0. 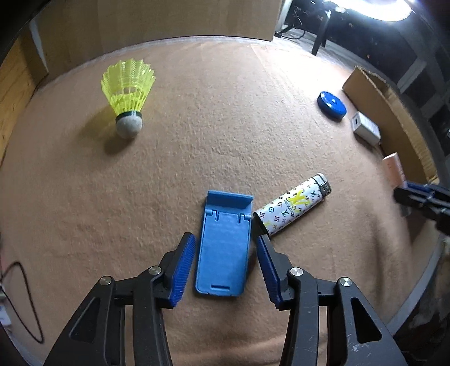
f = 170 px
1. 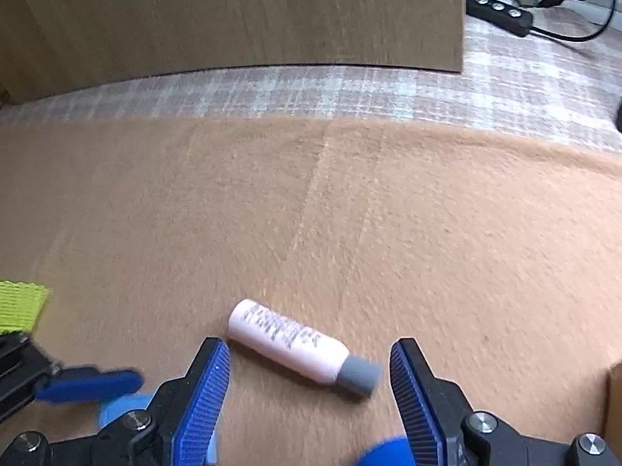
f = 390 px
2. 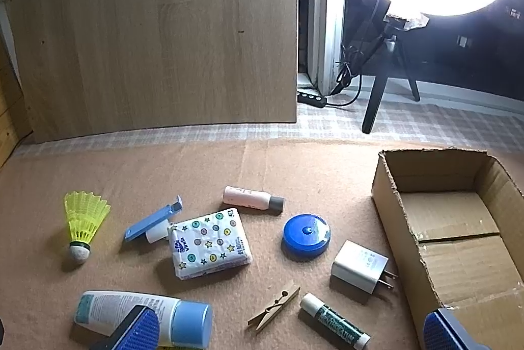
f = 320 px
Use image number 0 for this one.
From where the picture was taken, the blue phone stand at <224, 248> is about 0.12m away.
